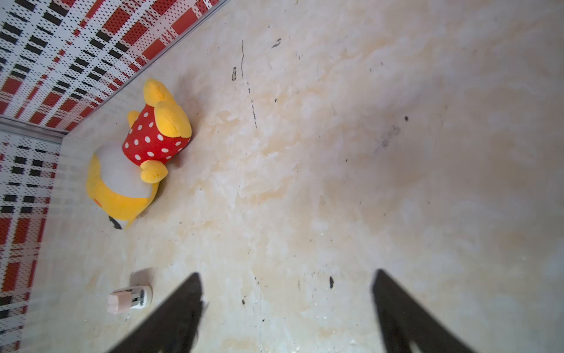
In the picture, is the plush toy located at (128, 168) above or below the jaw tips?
above

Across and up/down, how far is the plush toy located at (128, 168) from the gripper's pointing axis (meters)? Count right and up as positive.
(-0.218, -0.032)

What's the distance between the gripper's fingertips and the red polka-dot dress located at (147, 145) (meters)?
0.272

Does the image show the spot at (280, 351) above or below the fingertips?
below

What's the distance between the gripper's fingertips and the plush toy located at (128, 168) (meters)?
0.291

